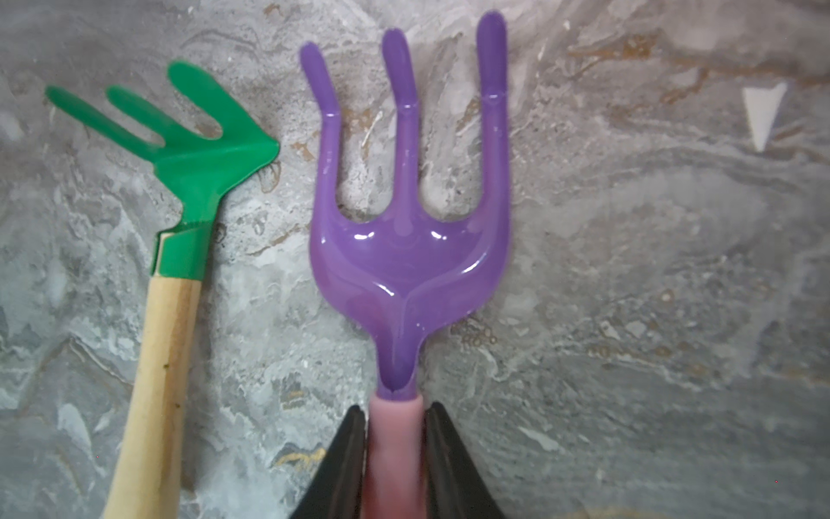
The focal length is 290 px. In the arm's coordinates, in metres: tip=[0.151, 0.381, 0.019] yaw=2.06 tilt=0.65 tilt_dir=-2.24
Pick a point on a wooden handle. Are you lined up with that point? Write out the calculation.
Wooden handle: at (148, 469)
Spot straight below the gripper: (402, 422)
Offset right in the image ≈ -0.090 m
Offset up in the image ≈ -0.021 m
Image right, in the arm's axes = (cos(yaw), sin(yaw)) = (cos(2.06), sin(2.06)) = (-0.470, 0.883)
Image up, in the arm's axes = (-sin(yaw), cos(yaw)) = (-0.883, -0.470)
Move = offset right × image right + offset up × image up = -0.090 × (-0.470, 0.883) + (-0.021) × (-0.883, -0.470) = (0.061, -0.070) m
Goal = tip + move = (0.151, 0.381) + (0.061, -0.070) = (0.212, 0.311) m
Length of the move = √(0.061² + (-0.070)²) = 0.093 m
Lined up (within 0.02 m)? 0.093 ≥ 0.02, so no
